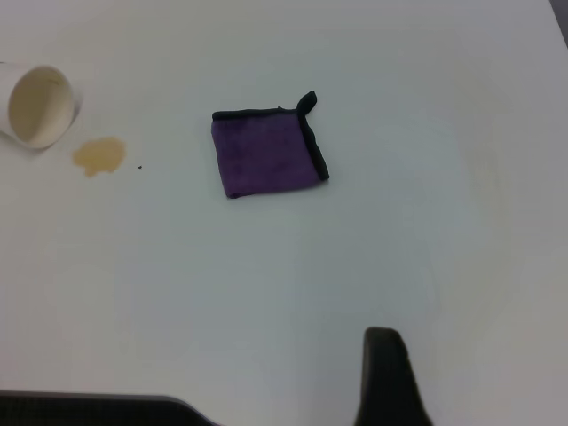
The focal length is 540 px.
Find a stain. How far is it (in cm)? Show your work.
Position in the image: (103, 154)
Opposite edges: (73, 162), (125, 151)
Size in the image = √((125 − 73)² + (162 − 151)²) = 53 px
True size ≈ 5.6 cm
Depth = focal length × true size / size in the image = 540 × 5.6 / 53 = 57.1 cm
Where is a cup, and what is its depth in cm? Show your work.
Position in the image: (36, 93)
Opposite edges: (37, 66), (37, 147)
Size in the image = 147 − 66 = 81 px
True size ≈ 8.8 cm
Depth = focal length × true size / size in the image = 540 × 8.8 / 81 = 58.7 cm
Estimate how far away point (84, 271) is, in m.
0.52
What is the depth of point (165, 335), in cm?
48.8
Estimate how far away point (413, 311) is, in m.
0.50
